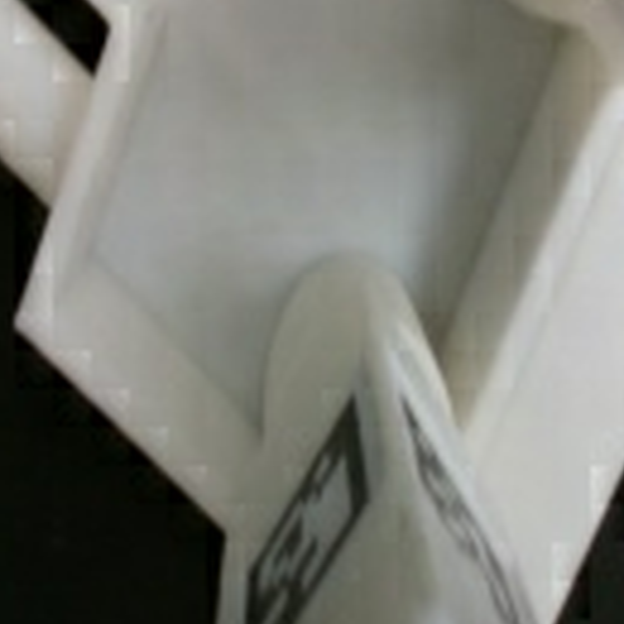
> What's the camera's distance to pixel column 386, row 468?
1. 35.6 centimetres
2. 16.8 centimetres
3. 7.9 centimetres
3
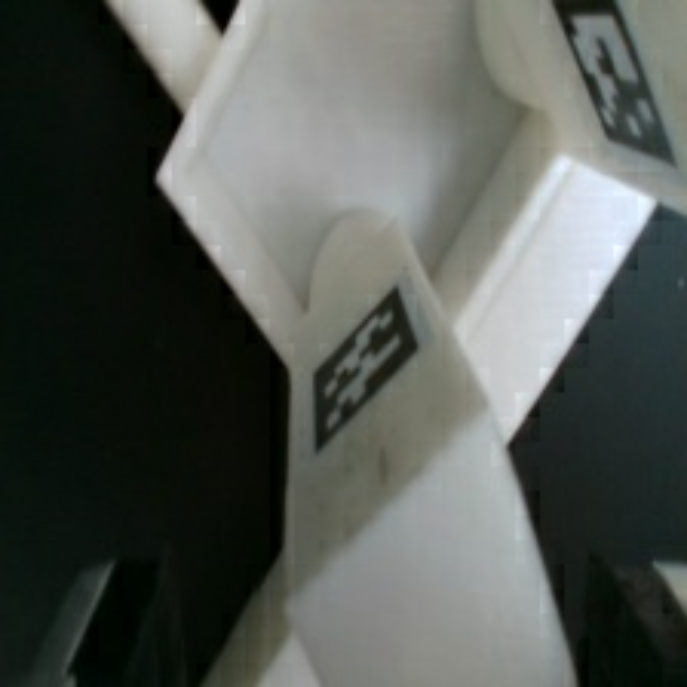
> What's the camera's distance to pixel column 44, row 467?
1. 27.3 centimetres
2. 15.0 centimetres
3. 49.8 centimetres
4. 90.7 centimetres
2
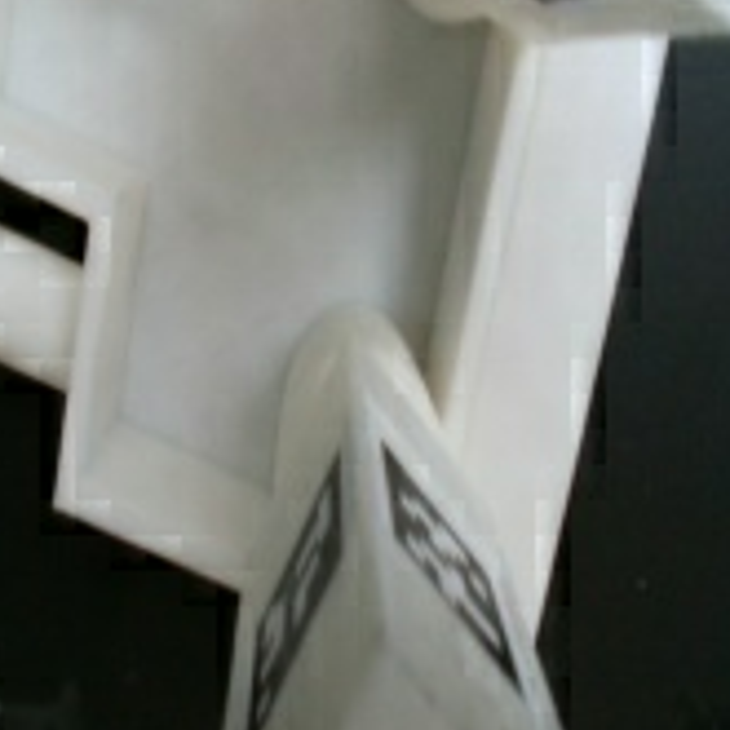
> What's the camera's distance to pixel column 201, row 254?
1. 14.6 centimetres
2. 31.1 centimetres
1
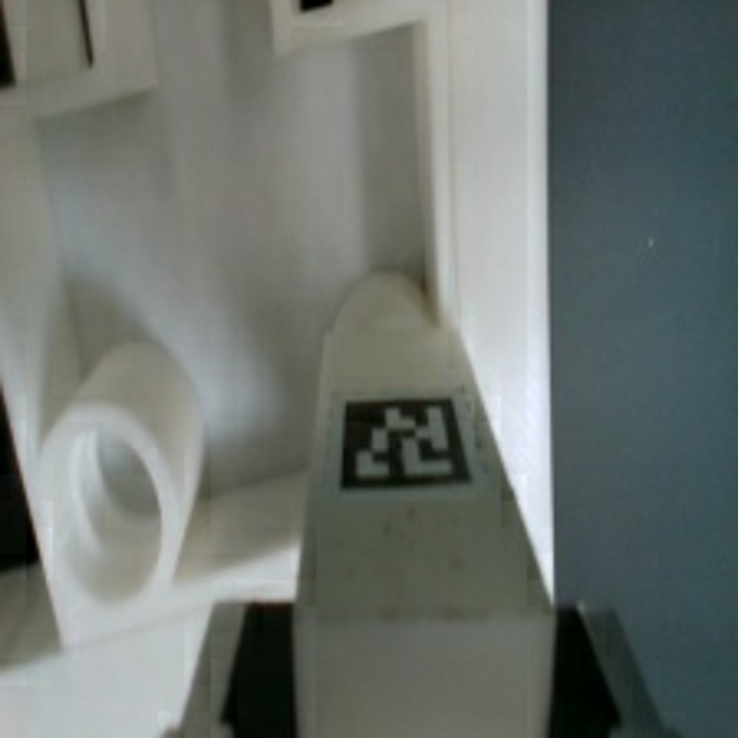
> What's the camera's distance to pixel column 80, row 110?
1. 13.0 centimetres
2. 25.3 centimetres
1
